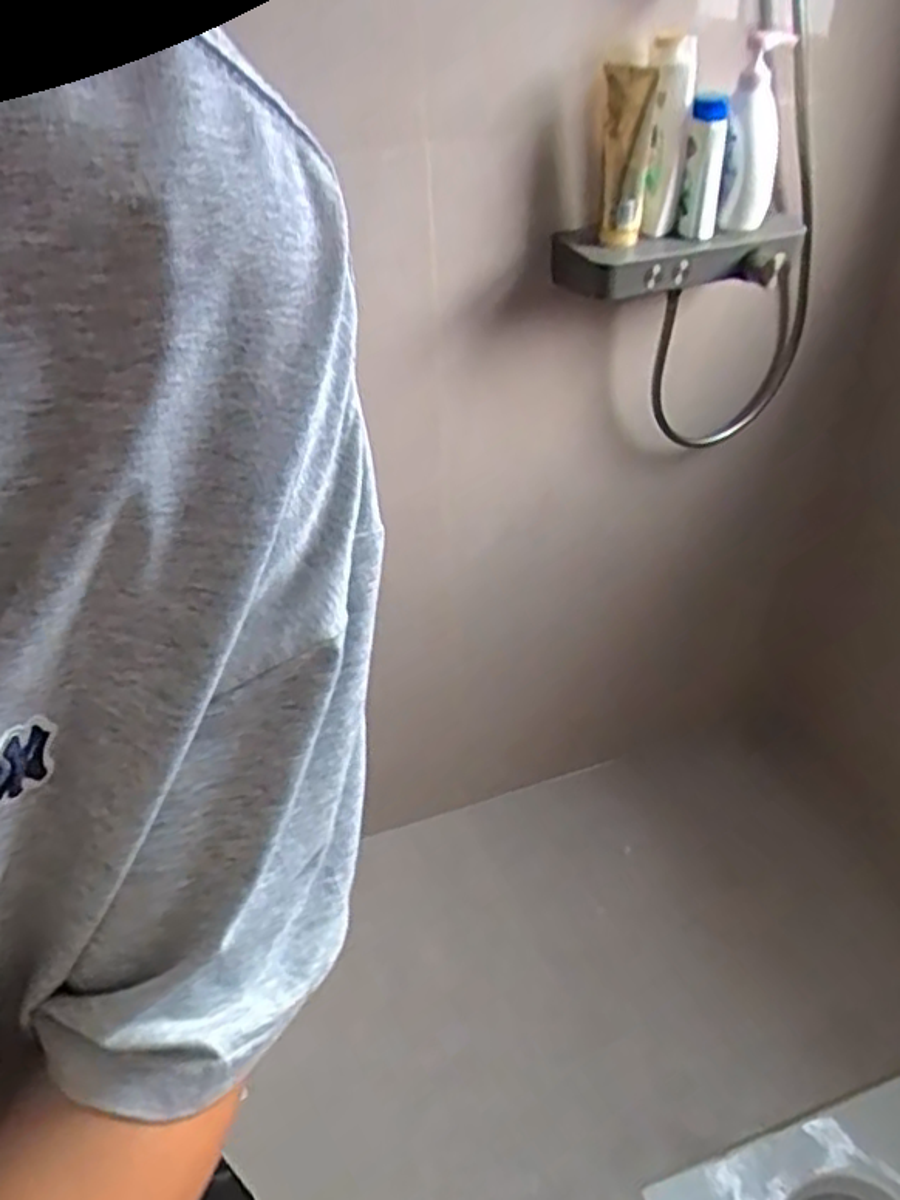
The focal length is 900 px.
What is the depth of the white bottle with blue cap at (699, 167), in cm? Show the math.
Edge pixels: (713, 92), (694, 242)
Physical size: about 18.4 cm
Size in pixels = sqrt((713 - 694)^2 + (242 - 92)^2) = 151 px
Depth = focal length * physical size / size in pixels = 900 * 18.4 / 151 = 109.7 cm
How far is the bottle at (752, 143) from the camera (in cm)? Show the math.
Edge pixels: (770, 29), (738, 233)
Physical size: about 25.0 cm
Size in pixels = sqrt((770 - 738)^2 + (233 - 29)^2) = 206 px
Depth = focal length * physical size / size in pixels = 900 * 25.0 / 206 = 109.2 cm
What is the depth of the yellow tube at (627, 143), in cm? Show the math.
Edge pixels: (631, 63), (625, 247)
Physical size: about 22.0 cm
Size in pixels = sqrt((631 - 625)^2 + (247 - 63)^2) = 184 px
Depth = focal length * physical size / size in pixels = 900 * 22.0 / 184 = 107.6 cm
